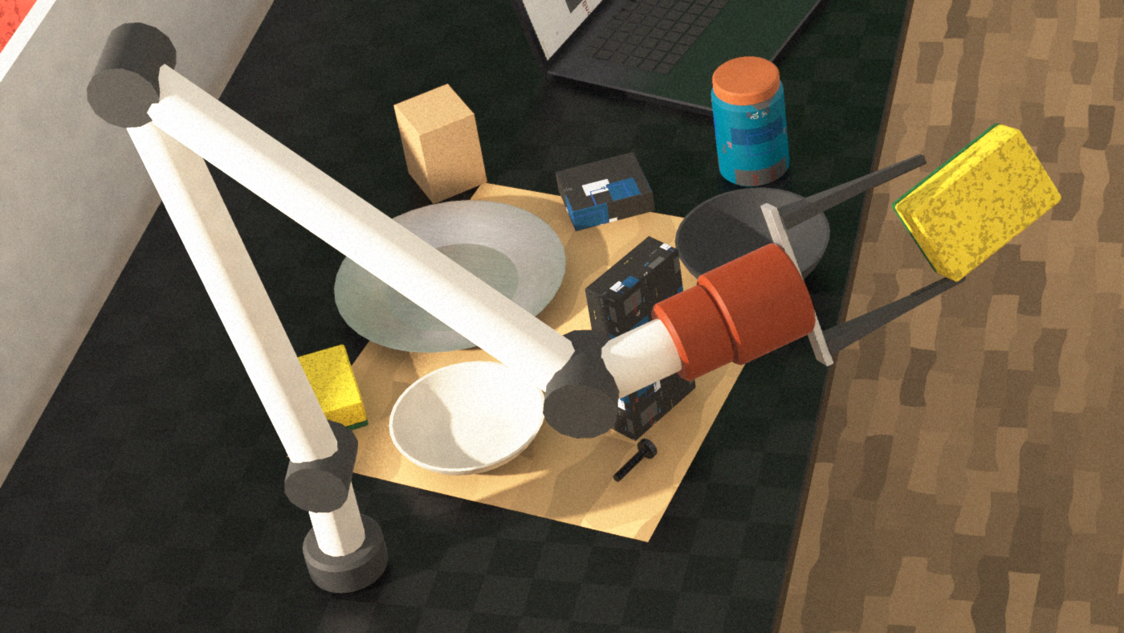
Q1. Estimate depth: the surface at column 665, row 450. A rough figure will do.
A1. The camera is 2.1 meters from the surface at column 665, row 450.

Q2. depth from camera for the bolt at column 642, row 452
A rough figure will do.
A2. Looks like 2.1 meters.

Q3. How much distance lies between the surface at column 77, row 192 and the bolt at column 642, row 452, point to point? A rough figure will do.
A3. That's roughly 0.7 meters.

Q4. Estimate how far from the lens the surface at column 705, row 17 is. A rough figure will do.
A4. That's 2.6 meters.

